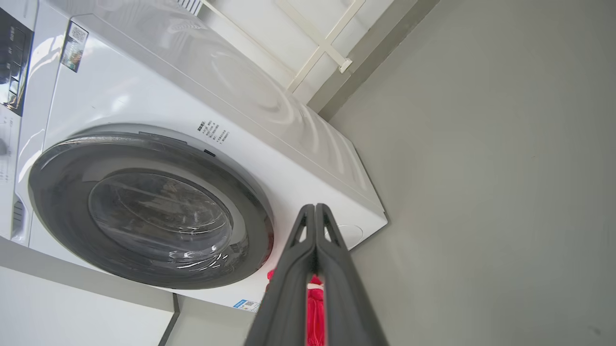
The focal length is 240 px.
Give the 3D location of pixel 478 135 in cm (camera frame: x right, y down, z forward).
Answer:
(38.4, -8.2, 52.0)

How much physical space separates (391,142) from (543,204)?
0.42 metres

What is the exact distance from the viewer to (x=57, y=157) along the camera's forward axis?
0.36m

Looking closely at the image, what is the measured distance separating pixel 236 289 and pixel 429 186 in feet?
2.02

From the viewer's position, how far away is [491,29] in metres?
0.63

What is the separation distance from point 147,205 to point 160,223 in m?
0.07

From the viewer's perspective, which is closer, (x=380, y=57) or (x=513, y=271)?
(x=513, y=271)

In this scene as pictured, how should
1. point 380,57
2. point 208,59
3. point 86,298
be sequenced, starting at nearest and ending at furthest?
point 208,59 < point 380,57 < point 86,298

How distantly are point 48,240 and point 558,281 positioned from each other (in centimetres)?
97.4

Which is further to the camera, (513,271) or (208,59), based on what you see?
(208,59)

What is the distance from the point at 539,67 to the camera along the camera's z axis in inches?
18.67

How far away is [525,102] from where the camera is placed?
46.8 cm

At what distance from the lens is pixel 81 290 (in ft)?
4.61

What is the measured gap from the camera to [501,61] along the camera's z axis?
55.8cm

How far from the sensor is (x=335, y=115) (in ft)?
3.88

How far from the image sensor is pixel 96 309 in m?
1.42

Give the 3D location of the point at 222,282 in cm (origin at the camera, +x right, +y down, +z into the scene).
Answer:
(-22.1, 29.3, 62.0)

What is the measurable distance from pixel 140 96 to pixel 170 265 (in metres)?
0.45

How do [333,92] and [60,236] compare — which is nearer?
[60,236]

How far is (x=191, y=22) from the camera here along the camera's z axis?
607 millimetres

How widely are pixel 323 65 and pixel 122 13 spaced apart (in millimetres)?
939

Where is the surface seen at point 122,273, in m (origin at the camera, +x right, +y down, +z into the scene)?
(-0.461, 0.255, 0.579)

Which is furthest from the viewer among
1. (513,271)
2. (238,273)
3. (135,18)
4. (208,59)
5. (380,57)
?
(380,57)
